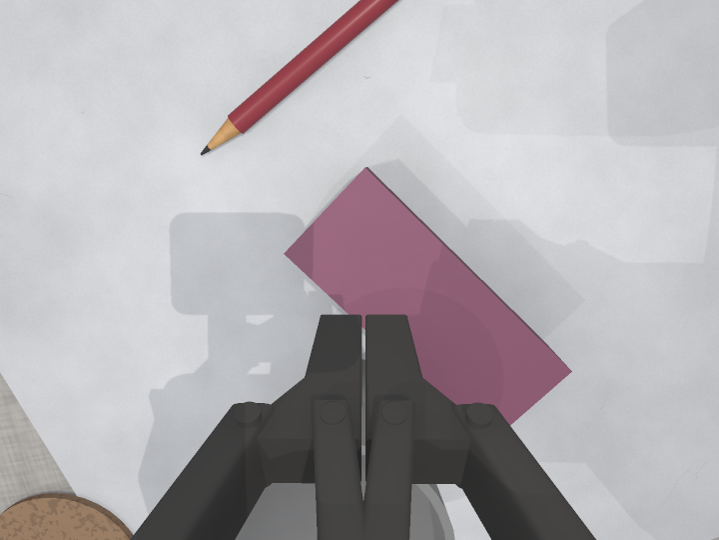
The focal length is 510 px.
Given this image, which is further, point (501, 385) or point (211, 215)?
point (211, 215)

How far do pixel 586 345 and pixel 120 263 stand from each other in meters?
0.232

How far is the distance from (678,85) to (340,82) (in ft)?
0.489

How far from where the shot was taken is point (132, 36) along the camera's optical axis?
23.0 centimetres

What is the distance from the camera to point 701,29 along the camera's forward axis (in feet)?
0.721

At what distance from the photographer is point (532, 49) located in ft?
0.735

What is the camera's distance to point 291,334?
25.5cm

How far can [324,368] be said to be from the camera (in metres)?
0.102

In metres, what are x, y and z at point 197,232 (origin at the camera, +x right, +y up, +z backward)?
(-0.078, 0.018, -0.247)

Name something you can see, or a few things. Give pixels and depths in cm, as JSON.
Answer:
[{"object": "pen", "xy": [300, 69], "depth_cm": 22.0}, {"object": "block", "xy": [433, 294], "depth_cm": 20.8}]

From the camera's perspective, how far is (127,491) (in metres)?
0.277

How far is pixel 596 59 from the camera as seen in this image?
0.734 ft

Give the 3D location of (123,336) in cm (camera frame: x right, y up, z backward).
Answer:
(-12.0, -3.4, -25.9)

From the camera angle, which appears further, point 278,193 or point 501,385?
point 278,193

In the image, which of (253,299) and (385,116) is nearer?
(385,116)

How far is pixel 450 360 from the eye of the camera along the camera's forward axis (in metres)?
0.214

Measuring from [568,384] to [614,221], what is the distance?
3.25 inches

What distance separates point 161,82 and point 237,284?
99 millimetres
